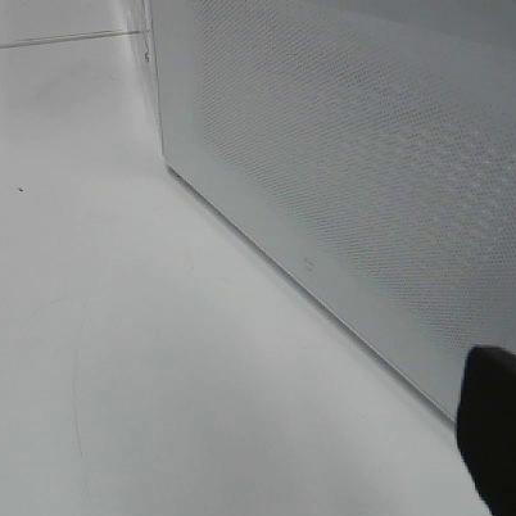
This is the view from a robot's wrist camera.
In the gripper frame, the vertical correction needed to align with the white microwave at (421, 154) is 0.021 metres up.
To line the gripper up with the white microwave, it needs to move 0.101 metres to the right.
The fingertips would draw even with the white microwave after a forward move of 0.197 metres.
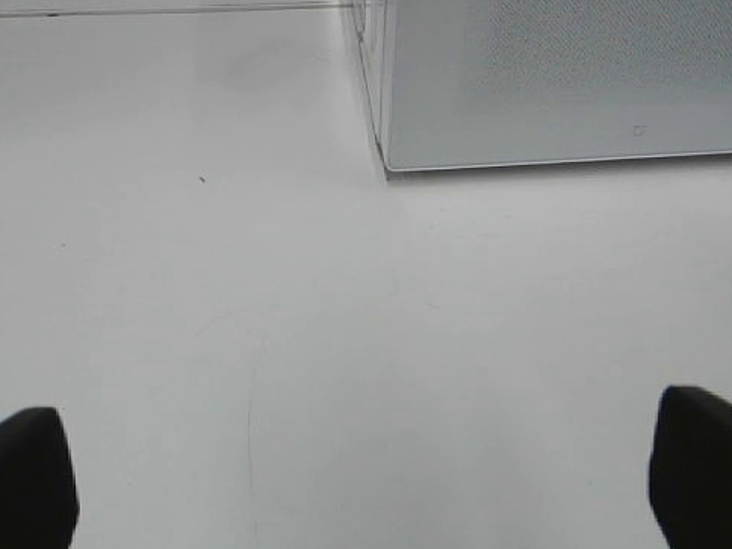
In the gripper frame, the vertical correction needed to align with the white microwave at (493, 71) is 0.044 metres up.
To line the gripper up with the white microwave, it needs to move 0.086 metres to the right.
The fingertips would draw even with the white microwave after a forward move of 0.385 metres.
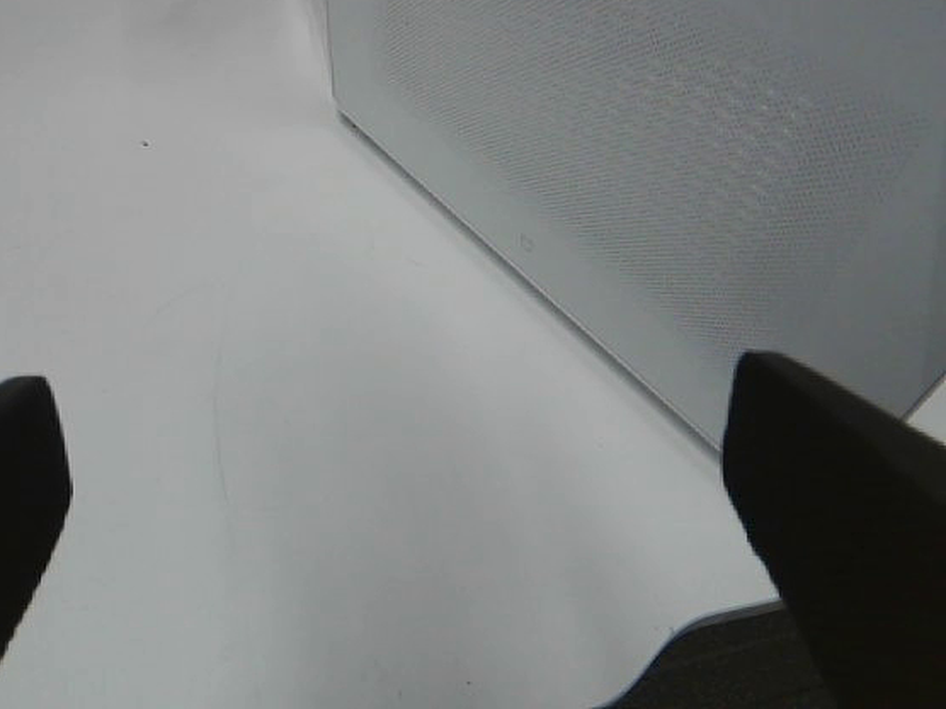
In the gripper frame, the vertical correction needed to align with the white microwave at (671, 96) is 0.022 metres up.
To line the gripper up with the white microwave, it needs to move 0.100 metres to the right.
The fingertips would draw even with the white microwave after a forward move of 0.199 metres.
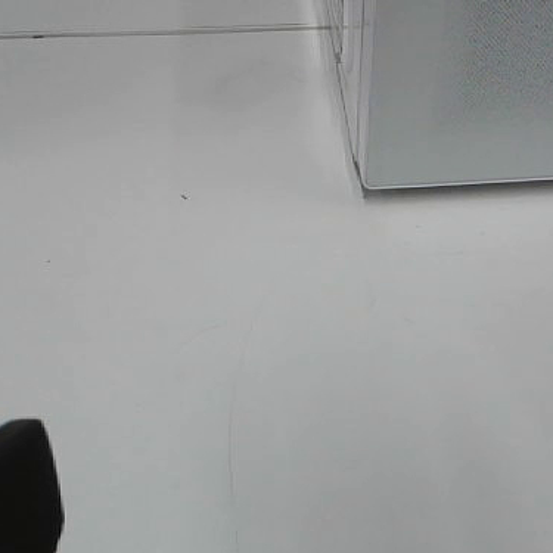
In the gripper frame, the vertical correction needed to align with the white microwave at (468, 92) is 0.044 metres up.
To line the gripper up with the white microwave, it needs to move 0.086 metres to the right.
The fingertips would draw even with the white microwave after a forward move of 0.386 metres.
